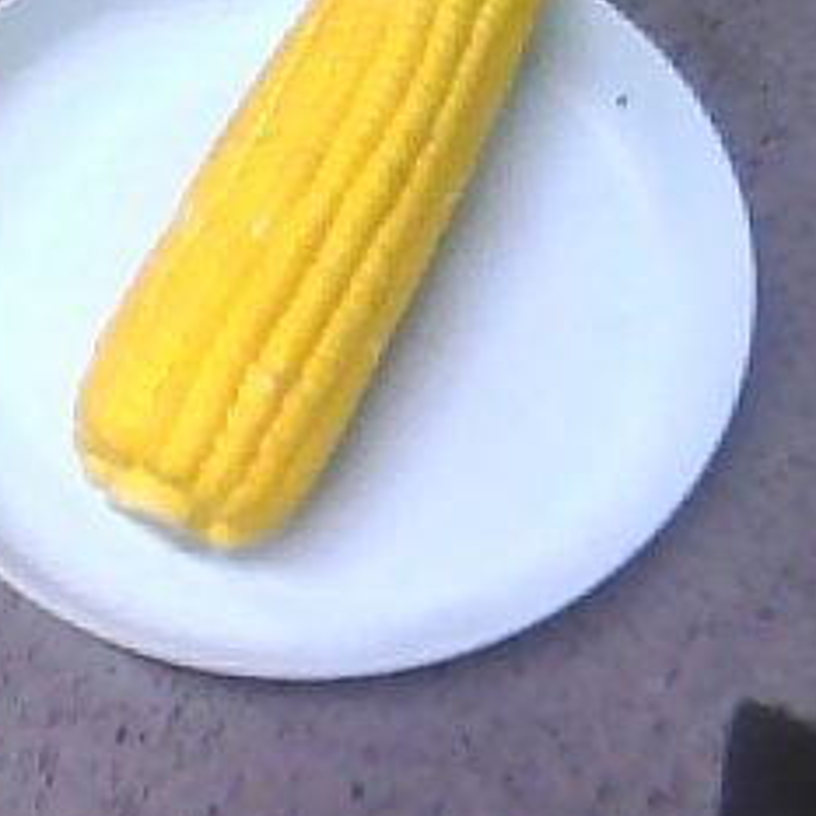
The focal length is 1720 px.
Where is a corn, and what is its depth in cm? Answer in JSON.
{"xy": [236, 351], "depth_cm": 31.8}
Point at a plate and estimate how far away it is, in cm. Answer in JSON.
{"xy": [558, 386], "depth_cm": 36.1}
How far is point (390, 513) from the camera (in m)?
0.352
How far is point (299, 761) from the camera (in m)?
0.336
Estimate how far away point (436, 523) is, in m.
0.350
